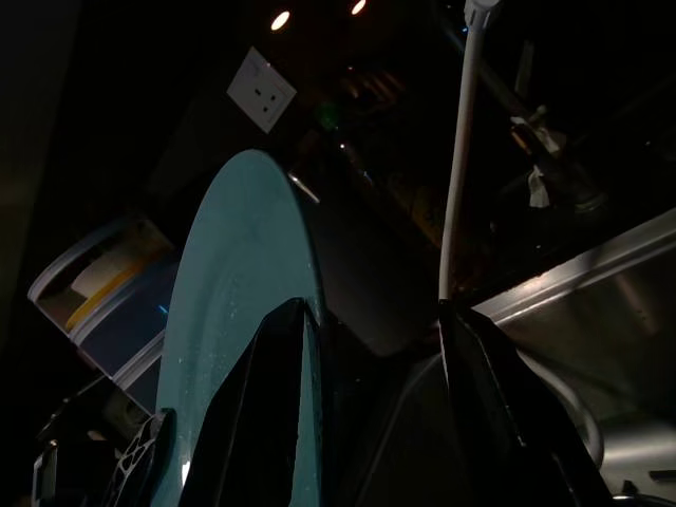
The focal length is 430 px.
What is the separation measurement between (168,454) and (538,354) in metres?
0.371

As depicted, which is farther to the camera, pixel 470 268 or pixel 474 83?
pixel 470 268

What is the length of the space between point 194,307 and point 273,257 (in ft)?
0.327

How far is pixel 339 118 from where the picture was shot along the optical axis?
51.1 cm

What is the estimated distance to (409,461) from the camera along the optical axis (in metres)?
0.444

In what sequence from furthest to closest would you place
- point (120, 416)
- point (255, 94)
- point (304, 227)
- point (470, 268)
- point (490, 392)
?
point (120, 416), point (255, 94), point (470, 268), point (304, 227), point (490, 392)

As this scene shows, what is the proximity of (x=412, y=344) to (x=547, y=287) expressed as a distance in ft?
0.548

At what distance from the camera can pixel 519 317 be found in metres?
0.448

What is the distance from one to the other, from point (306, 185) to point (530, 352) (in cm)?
29.8

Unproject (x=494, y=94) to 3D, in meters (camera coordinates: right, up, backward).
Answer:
(0.155, 0.149, -0.419)

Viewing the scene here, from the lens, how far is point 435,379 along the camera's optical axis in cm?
49.8

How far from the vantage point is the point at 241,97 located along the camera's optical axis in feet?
1.991

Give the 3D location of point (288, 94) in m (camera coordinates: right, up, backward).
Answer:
(-0.067, 0.204, -0.578)

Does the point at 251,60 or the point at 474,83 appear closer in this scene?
the point at 474,83

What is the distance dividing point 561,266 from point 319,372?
1.317ft

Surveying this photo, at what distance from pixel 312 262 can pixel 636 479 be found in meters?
0.485

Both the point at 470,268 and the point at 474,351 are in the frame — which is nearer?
the point at 474,351

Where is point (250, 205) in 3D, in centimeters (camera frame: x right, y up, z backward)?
(-3.6, 1.6, -17.5)

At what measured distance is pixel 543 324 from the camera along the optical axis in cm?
43.5

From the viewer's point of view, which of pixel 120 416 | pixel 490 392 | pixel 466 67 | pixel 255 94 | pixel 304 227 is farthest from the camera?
pixel 120 416

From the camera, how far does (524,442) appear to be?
0.065 meters

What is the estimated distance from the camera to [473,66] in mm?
302

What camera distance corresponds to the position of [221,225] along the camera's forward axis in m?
0.207
